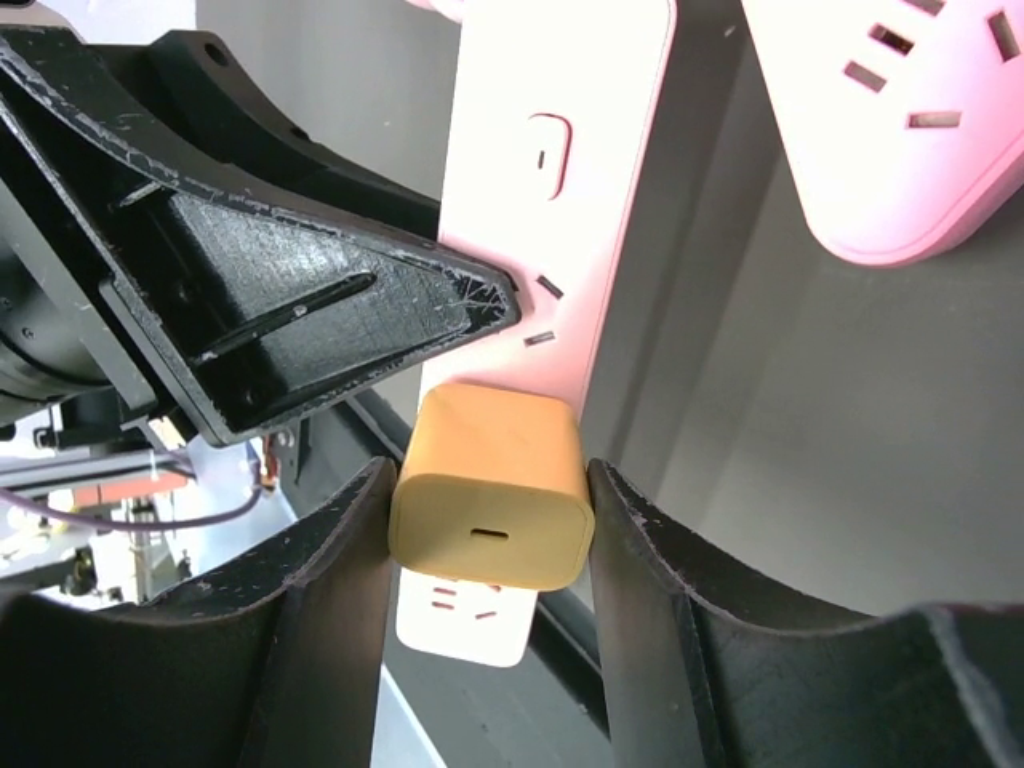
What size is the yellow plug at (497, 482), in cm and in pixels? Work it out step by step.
Actual size ~ 4.6 cm
Edge pixels: (484, 581), (509, 392)
Apparent size = sqrt((509 - 484)**2 + (581 - 392)**2) = 191 px
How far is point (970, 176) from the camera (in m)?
0.10
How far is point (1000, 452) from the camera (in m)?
0.13
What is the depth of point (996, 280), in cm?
12.5
